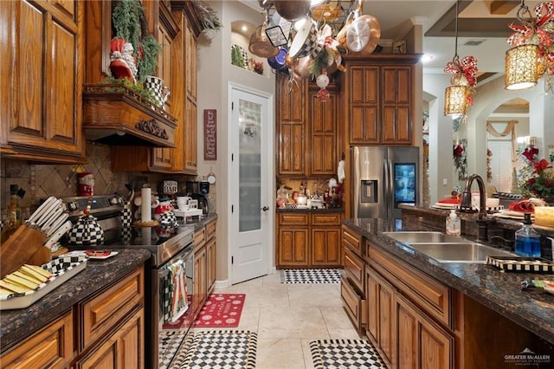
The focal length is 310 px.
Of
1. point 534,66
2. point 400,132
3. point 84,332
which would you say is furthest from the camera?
point 400,132

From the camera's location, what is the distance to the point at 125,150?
2.59 metres

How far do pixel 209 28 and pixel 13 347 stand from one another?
12.4ft

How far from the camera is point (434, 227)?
2615mm

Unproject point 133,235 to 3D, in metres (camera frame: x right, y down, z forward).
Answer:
(-1.00, 0.35, 2.17)

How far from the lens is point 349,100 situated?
4.59 meters

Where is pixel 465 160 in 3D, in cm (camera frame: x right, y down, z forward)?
(426, -54, 700)

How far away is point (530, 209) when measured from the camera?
6.33 ft

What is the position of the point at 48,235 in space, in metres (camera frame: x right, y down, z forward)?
(-1.10, 0.24, 1.49)

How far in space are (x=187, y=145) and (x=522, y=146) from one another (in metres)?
7.87

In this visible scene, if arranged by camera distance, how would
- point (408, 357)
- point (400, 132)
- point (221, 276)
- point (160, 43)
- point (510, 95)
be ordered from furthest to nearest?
point (510, 95), point (400, 132), point (221, 276), point (160, 43), point (408, 357)

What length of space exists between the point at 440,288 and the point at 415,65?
4.15 meters

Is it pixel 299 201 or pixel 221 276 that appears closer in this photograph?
pixel 221 276

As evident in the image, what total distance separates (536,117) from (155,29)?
705 cm

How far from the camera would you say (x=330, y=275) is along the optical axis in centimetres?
441

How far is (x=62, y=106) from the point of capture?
146 cm

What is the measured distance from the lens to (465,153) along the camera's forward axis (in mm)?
7074

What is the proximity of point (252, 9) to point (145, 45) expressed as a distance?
231 centimetres

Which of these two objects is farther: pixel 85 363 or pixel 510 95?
pixel 510 95

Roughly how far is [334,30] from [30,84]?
312 centimetres

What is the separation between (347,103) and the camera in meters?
4.58

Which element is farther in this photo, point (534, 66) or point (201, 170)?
point (201, 170)

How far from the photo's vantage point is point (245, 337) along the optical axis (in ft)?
8.71
